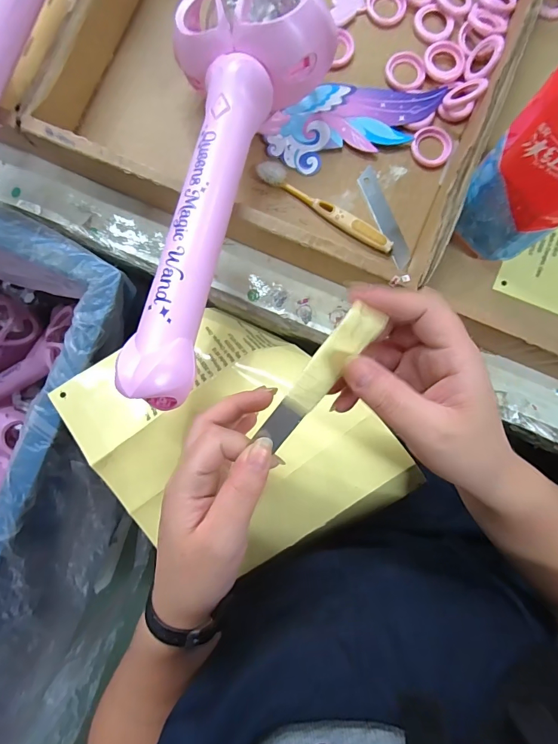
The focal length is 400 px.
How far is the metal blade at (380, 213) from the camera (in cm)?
36.4
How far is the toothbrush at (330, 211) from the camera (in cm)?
35.6
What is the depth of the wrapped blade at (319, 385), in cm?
22.0
